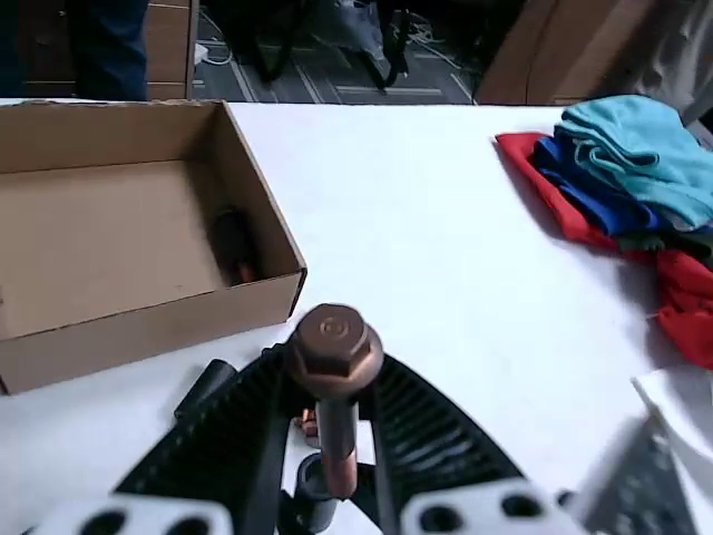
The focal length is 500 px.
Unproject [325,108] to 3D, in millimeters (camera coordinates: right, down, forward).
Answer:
(-28, -145, 462)

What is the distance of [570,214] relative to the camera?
43.6 centimetres

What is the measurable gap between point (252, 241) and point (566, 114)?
36.2 centimetres

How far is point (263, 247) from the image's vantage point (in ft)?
1.023

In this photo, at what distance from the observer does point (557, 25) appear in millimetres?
1730

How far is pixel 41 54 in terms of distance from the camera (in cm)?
103.1

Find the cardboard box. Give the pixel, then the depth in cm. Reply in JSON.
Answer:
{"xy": [134, 323], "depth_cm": 24.1}

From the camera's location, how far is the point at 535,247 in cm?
42.5

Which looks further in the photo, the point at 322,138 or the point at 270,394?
the point at 322,138

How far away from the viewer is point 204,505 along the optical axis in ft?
0.248

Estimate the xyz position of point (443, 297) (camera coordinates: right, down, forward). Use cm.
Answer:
(6.4, 2.2, 36.3)

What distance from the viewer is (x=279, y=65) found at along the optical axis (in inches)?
66.46

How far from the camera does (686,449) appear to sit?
0.336m

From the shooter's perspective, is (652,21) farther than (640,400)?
Yes

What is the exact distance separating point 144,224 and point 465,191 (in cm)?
26.6

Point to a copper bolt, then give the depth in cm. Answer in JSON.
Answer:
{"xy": [332, 348], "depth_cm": 10.9}

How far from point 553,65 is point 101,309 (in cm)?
184.6

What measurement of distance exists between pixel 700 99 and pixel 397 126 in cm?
159.2
